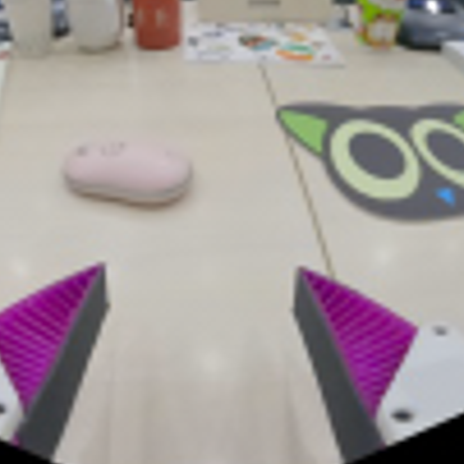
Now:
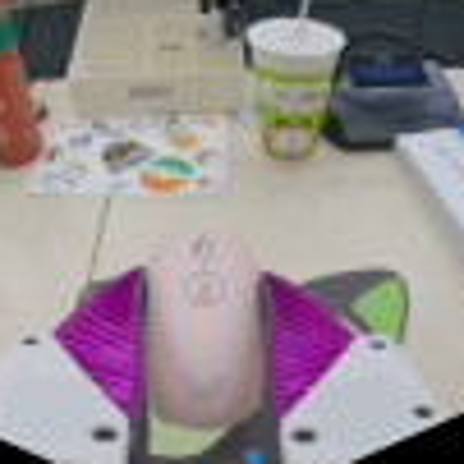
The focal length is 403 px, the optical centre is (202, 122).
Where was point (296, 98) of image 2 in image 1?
out of view
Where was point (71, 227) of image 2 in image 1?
[240, 80]
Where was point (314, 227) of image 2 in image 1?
[411, 83]
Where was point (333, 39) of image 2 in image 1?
out of view
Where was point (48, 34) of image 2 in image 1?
hidden
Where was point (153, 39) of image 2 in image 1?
out of view
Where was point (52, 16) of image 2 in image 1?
out of view
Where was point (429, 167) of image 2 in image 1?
out of view
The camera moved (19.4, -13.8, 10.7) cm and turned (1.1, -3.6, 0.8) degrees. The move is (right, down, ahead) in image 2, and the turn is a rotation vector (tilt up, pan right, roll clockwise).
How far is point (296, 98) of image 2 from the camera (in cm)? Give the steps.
Same point in image 1: out of view, so can't triangulate
Estimated depth ≈ 35.6 cm
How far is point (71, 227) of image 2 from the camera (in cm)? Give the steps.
Same point in image 1: (240, 80)
Lens distortion: too large to triangulate
Estimated depth ≈ 35.3 cm
